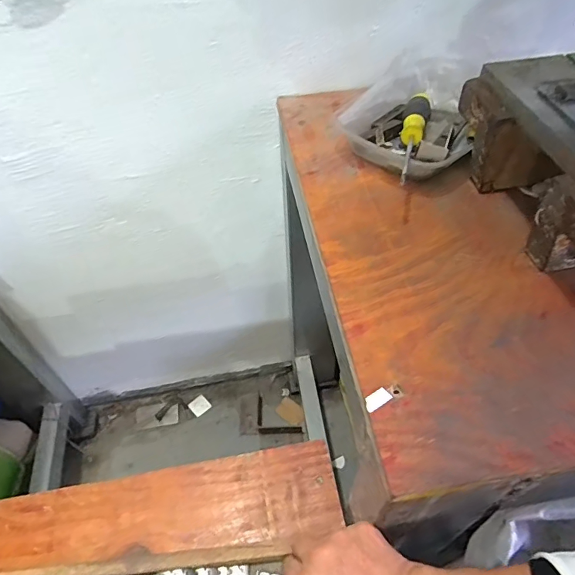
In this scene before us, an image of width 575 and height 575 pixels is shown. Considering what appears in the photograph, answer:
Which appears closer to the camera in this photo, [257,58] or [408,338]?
[408,338]

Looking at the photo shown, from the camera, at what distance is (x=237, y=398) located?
1.111 metres

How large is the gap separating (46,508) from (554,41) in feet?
2.674

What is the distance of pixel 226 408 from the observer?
1.097 metres

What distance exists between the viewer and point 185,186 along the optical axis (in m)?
0.667

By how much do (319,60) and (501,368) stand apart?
446 millimetres

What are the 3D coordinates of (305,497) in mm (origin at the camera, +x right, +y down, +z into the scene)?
(20, 230, 483)

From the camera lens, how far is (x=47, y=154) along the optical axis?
0.594 m

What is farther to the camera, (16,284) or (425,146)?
(16,284)

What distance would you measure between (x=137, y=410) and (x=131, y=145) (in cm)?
73.3

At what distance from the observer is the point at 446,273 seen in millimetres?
376

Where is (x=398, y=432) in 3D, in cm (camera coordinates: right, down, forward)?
(7.2, 9.5, 29.0)

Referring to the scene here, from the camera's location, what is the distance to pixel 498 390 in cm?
30.6

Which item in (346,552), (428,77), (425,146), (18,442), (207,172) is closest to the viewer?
(346,552)

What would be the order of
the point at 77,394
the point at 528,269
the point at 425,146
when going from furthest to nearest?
the point at 77,394
the point at 425,146
the point at 528,269

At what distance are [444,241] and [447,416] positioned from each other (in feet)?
0.548

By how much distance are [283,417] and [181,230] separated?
1.849ft

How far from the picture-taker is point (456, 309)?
351 millimetres

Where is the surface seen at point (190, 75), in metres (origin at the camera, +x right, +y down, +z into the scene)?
(-0.122, -0.266, 0.557)

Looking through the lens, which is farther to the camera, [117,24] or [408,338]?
[117,24]

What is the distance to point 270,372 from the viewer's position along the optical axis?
45.07 inches

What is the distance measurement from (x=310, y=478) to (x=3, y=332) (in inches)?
24.70

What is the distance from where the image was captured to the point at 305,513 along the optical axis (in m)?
0.475
